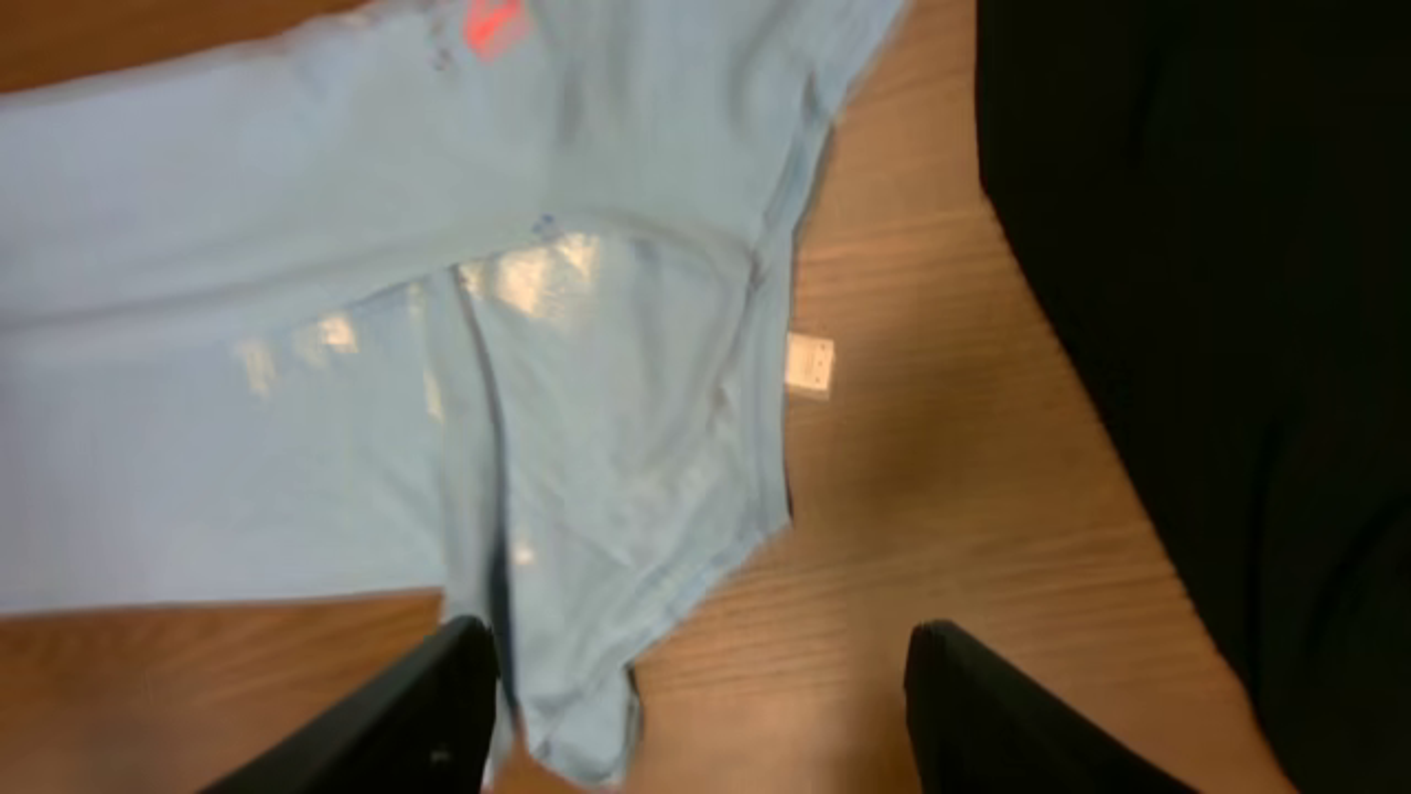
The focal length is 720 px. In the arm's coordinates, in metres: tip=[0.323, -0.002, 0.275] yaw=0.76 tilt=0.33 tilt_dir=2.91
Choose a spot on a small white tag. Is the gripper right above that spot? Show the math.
Small white tag: pixel (810, 351)
Going straight down, the gripper lands at: (804, 380)
Error right in the image ≈ 0.002 m
Error up in the image ≈ 0.015 m
Image right, in the arm's axes = (cos(yaw), sin(yaw)) = (cos(0.76), sin(0.76)) = (0.725, 0.689)
Image up, in the arm's axes = (-sin(yaw), cos(yaw)) = (-0.689, 0.725)
Move = error right * image right + error up * image up = 0.002 * (0.725, 0.689) + 0.015 * (-0.689, 0.725) = (-0.009, 0.012) m
New position = tip + move = (0.323, -0.002) + (-0.009, 0.012) = (0.314, 0.010) m
Distance to move = sqrt((-0.009)^2 + 0.012^2) = 0.015 m
Lined up (within 0.02 m)? 0.015 < 0.02, so yes
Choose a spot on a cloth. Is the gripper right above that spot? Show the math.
Cloth: pixel (1198, 122)
Going straight down, the gripper lands at: (804, 380)
Error right in the image ≈ 0.167 m
Error up in the image ≈ 0.120 m
Image right, in the arm's axes = (cos(yaw), sin(yaw)) = (cos(0.76), sin(0.76)) = (0.725, 0.689)
Image up, in the arm's axes = (-sin(yaw), cos(yaw)) = (-0.689, 0.725)
Move = error right * image right + error up * image up = 0.167 * (0.725, 0.689) + 0.120 * (-0.689, 0.725) = (0.038, 0.202) m
New position = tip + move = (0.323, -0.002) + (0.038, 0.202) = (0.361, 0.200) m
Distance to move = sqrt(0.038^2 + 0.202^2) = 0.206 m
Lined up (within 0.02 m)? 0.206 >= 0.02, so no
